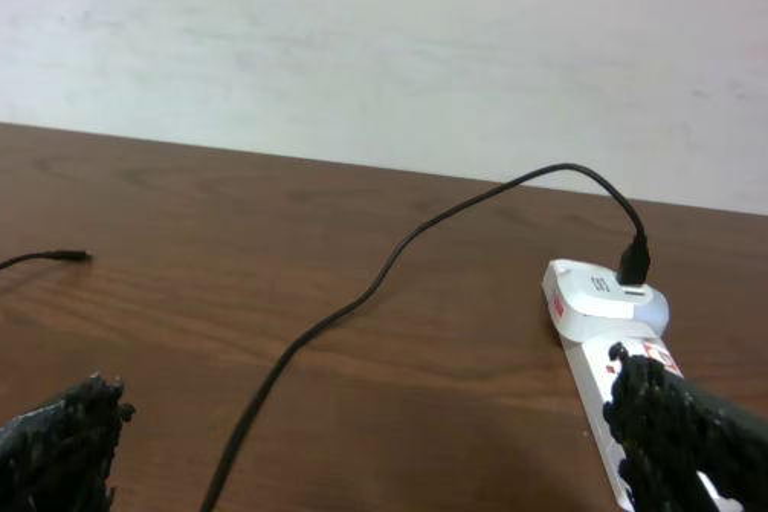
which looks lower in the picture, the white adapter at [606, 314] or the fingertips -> The fingertips.
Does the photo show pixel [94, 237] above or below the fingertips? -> Above.
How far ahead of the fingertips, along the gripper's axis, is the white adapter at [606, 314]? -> Roughly 19.1 centimetres.
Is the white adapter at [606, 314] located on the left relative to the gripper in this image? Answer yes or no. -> no
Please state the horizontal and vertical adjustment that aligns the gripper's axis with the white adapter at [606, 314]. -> Right by 16.1 centimetres and down by 10.3 centimetres.
